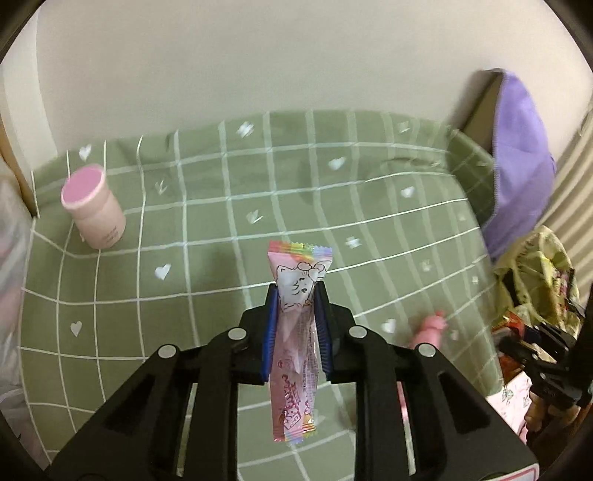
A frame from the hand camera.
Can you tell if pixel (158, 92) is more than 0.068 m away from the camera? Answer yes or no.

Yes.

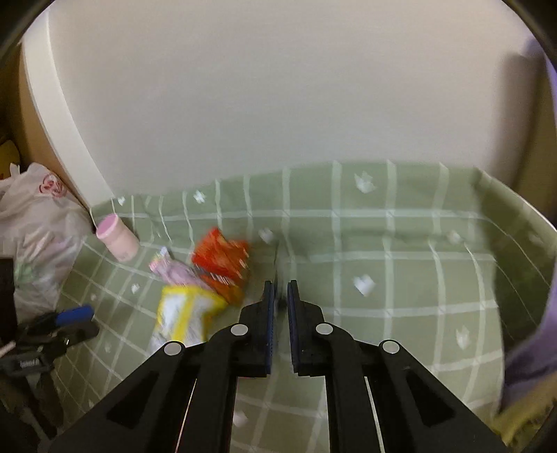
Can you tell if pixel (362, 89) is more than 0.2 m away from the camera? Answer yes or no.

No.

